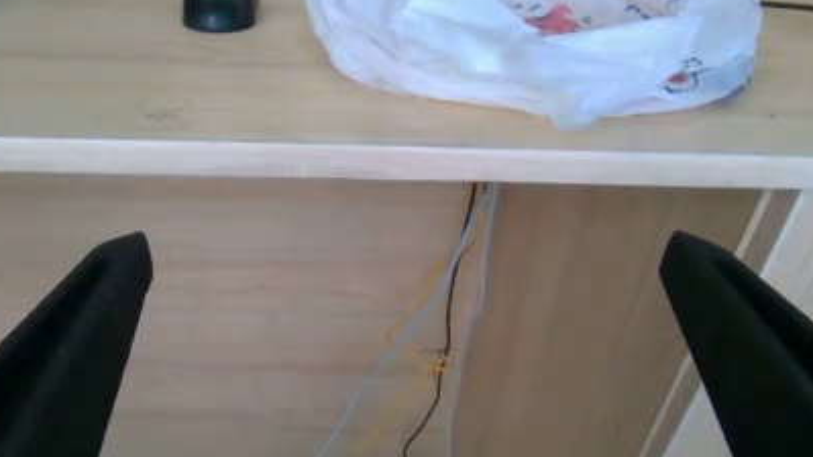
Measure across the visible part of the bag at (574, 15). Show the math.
True span ~ 27.4 cm
Edges: (310, 15), (761, 15)
Apparent span = 761 - 310 = 451 px
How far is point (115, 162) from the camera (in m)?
0.314
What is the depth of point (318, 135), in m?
0.325
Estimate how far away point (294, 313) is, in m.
0.951
